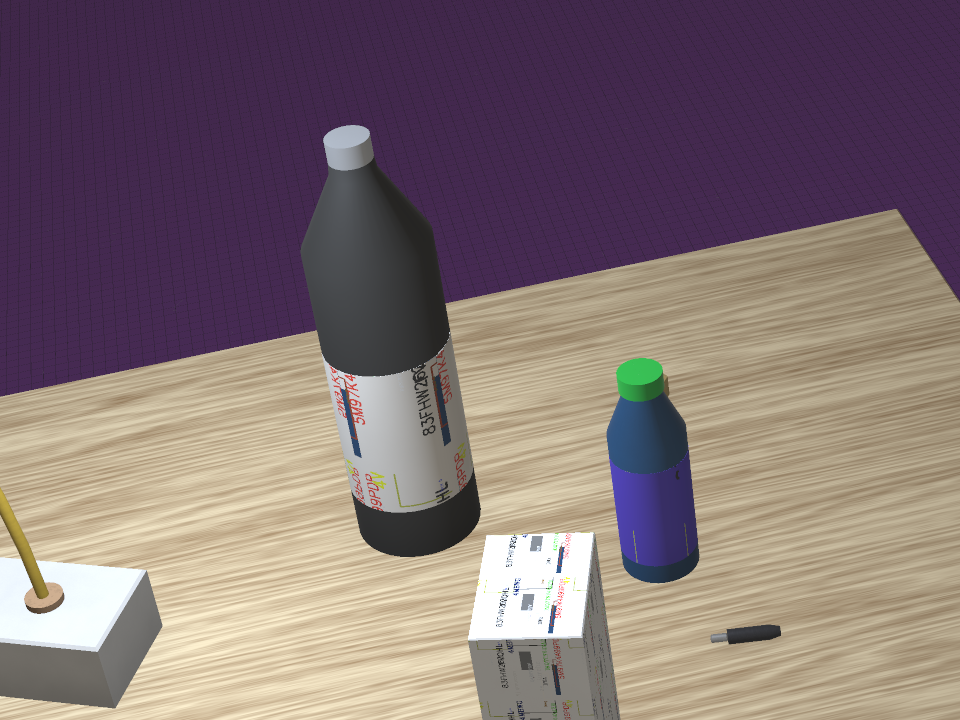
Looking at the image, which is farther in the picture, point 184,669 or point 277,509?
point 277,509

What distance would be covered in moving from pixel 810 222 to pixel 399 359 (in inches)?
87.54

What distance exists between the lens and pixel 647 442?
4.658 feet

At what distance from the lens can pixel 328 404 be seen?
1708mm

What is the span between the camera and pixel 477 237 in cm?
368.3

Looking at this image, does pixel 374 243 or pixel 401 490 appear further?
pixel 401 490

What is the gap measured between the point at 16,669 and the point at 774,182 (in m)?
2.434

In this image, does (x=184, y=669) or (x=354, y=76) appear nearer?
(x=184, y=669)

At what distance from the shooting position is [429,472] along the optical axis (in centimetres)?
150.3

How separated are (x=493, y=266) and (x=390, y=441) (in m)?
2.129

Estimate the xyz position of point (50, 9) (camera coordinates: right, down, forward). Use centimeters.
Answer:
(-91.2, -74.4, 468.6)

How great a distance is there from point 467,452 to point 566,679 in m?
0.321

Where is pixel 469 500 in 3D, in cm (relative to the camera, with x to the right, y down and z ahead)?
(-0.7, 9.8, 154.3)

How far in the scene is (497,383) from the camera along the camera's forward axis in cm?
170.0

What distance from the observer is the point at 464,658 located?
1.447m

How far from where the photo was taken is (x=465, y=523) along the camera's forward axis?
5.070 feet

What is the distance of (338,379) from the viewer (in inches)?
57.93

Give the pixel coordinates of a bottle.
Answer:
[651, 477]
